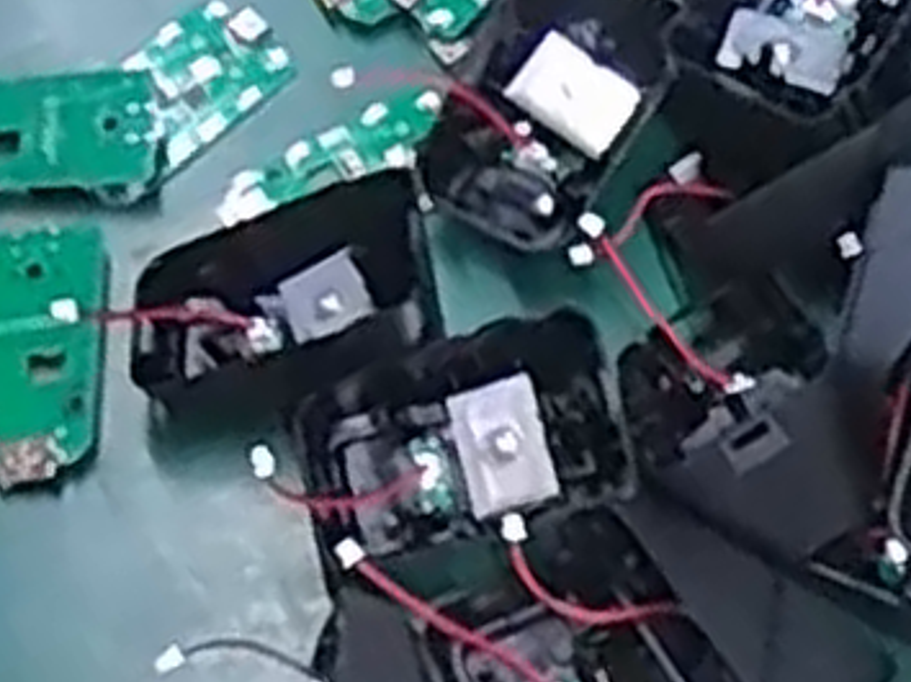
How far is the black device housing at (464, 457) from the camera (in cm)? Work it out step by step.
Endpoints: (304, 483), (614, 390)
Actual size ~ 6.9 cm
Size in the image = sqrt((614 - 304)**2 + (483 - 390)**2) = 324 px
Focal length ~ 1800 px
Depth = focal length * actual size / size in the image = 1800 * 6.9 / 324 = 38.3 cm
